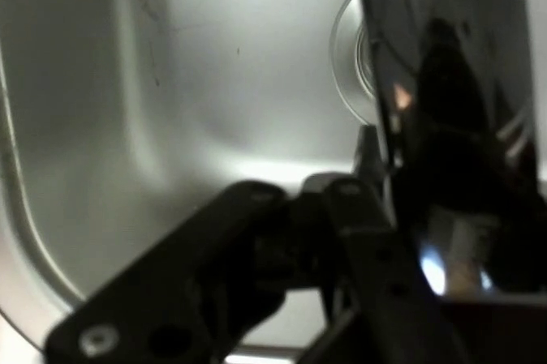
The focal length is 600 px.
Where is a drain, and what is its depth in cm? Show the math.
Position in the image: (348, 44)
Endpoints: (344, 3), (357, 117)
Size in the image = √((357 - 344)² + (117 - 3)²) = 115 px
True size ≈ 7.8 cm
Distance from the camera = focal length × true size / size in the image = 600 × 7.8 / 115 = 40.7 cm
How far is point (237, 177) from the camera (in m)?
0.418
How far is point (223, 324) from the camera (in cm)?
11.7
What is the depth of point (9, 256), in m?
0.267
